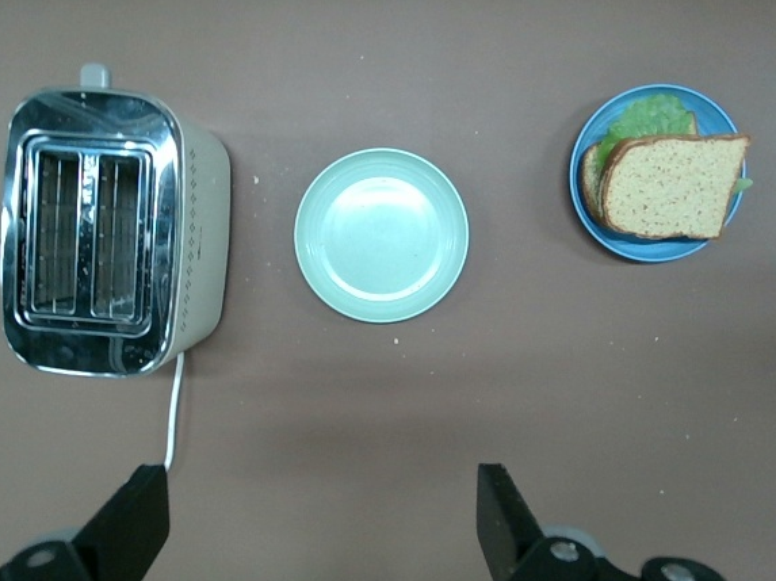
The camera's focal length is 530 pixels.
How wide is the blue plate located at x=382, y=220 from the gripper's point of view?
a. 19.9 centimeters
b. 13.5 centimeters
a.
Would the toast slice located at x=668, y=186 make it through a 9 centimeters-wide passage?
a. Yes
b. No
b.
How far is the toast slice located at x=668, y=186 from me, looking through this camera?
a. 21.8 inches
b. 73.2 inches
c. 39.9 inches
a.
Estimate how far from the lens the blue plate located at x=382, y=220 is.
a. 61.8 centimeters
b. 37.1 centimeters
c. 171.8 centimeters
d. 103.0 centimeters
a.
